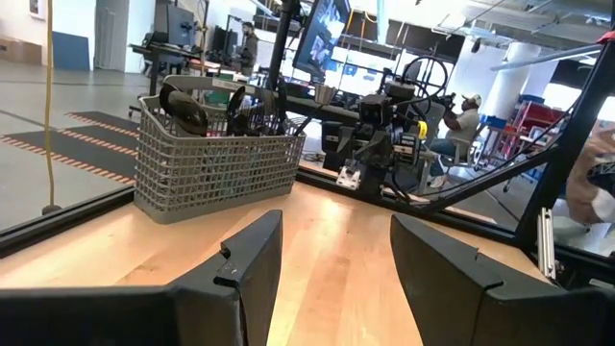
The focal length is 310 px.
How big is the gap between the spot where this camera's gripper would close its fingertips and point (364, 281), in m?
0.35

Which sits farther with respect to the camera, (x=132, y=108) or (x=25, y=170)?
(x=132, y=108)

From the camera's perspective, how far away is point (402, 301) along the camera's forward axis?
0.41 meters

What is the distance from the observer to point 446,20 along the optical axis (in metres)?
4.75

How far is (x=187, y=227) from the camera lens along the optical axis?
0.45 m

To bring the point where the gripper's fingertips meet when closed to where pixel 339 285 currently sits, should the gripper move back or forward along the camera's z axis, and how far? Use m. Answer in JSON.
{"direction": "forward", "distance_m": 0.298}

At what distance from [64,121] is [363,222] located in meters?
3.82

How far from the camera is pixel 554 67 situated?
15.558 feet

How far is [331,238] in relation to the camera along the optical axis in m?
0.52

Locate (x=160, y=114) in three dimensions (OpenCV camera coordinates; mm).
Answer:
(-215, -88, 446)

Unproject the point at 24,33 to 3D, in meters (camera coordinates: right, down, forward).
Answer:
(-4.112, -2.057, 4.448)

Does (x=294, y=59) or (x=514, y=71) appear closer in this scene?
(x=294, y=59)

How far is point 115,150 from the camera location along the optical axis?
9.384ft

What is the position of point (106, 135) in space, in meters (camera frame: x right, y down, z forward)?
(-2.098, -0.422, 3.176)

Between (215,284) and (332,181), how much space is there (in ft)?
2.37

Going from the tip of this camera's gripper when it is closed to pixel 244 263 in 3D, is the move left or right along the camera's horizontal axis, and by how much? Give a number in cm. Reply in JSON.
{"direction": "left", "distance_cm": 2.5}

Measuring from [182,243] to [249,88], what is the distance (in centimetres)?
31.0

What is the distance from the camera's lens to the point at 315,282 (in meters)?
0.40

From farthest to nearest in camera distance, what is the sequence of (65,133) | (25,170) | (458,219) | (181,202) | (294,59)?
1. (65,133)
2. (25,170)
3. (294,59)
4. (458,219)
5. (181,202)

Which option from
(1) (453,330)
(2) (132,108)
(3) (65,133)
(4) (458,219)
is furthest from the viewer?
(2) (132,108)

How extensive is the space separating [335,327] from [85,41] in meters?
6.21

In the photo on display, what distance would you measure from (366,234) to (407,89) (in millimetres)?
285

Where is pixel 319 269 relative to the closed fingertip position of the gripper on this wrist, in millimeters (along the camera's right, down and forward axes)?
(3, 111, 323)

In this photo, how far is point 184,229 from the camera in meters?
0.45

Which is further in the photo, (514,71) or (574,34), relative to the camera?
(514,71)

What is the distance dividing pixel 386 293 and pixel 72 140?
131.24 inches

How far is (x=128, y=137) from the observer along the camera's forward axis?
10.660 feet
